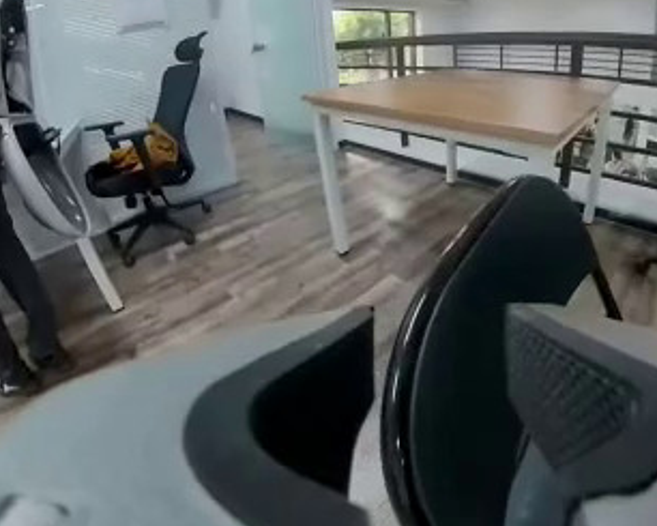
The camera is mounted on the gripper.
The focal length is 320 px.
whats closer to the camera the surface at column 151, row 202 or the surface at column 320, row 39 The surface at column 151, row 202 is the nearer one.
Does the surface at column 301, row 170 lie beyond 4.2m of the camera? no
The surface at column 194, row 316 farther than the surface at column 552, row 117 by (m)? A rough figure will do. The surface at column 194, row 316 is 0.9m farther back.
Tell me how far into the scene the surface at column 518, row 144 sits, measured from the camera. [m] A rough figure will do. About 0.6m from the camera.
